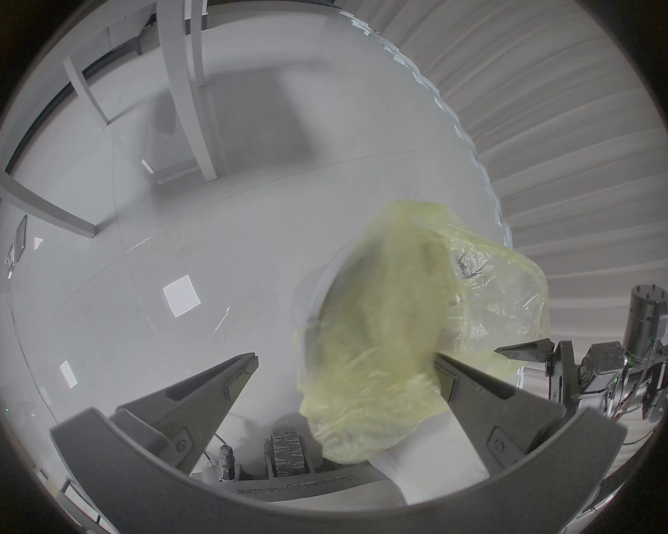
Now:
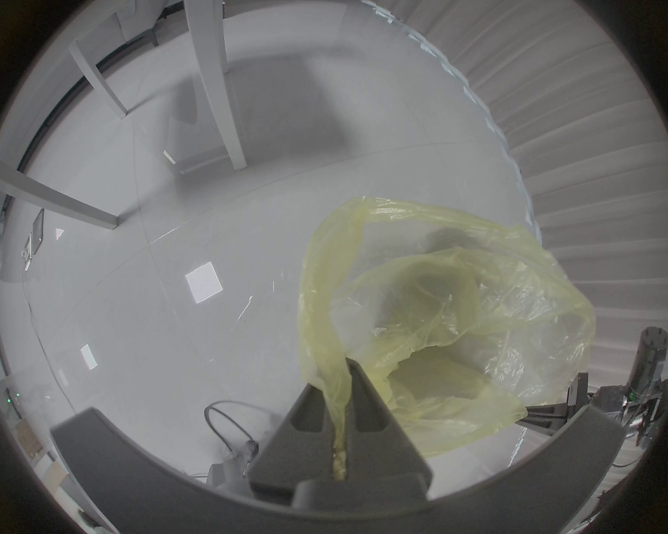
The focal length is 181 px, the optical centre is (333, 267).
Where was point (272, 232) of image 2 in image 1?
[240, 240]
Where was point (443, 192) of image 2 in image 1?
[409, 198]
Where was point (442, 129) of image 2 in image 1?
[409, 138]
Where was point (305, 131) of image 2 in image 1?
[273, 143]
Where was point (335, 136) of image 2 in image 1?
[303, 148]
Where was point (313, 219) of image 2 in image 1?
[280, 226]
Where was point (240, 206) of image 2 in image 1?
[211, 216]
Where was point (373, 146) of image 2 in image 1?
[339, 157]
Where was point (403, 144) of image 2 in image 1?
[369, 153]
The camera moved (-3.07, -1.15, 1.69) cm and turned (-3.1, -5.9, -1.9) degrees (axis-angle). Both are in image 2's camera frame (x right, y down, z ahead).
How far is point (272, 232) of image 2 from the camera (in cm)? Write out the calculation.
In image 1: (240, 240)
Lens distortion: too large to triangulate
Estimated depth ≈ 33.1 cm
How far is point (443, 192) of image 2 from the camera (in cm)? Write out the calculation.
In image 1: (409, 198)
Lens distortion: too large to triangulate
Estimated depth ≈ 45.4 cm
